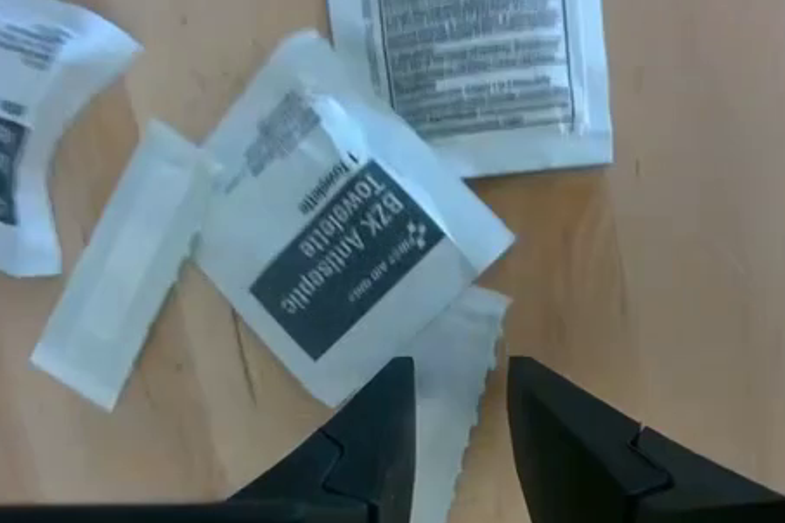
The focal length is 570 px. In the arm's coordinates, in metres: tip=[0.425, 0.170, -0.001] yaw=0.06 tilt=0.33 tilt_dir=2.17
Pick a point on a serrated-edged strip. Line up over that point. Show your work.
Serrated-edged strip: at (454, 336)
Going straight down, the gripper lands at: (476, 383)
Offset right in the picture ≈ -0.004 m
Offset up in the picture ≈ 0.009 m
Picture right, in the arm's axes = (cos(yaw), sin(yaw)) = (cos(0.06), sin(0.06)) = (0.998, 0.060)
Picture up, in the arm's axes = (-sin(yaw), cos(yaw)) = (-0.060, 0.998)
Move = offset right * picture right + offset up * picture up = -0.004 * (0.998, 0.060) + 0.009 * (-0.060, 0.998) = (-0.005, 0.009) m
Goal = tip + move = (0.425, 0.170) + (-0.005, 0.009) = (0.420, 0.179) m
Distance to move = sqrt((-0.005)^2 + 0.009^2) = 0.010 m
Lined up to begin with (within 0.02 m)? 0.010 < 0.02, so yes
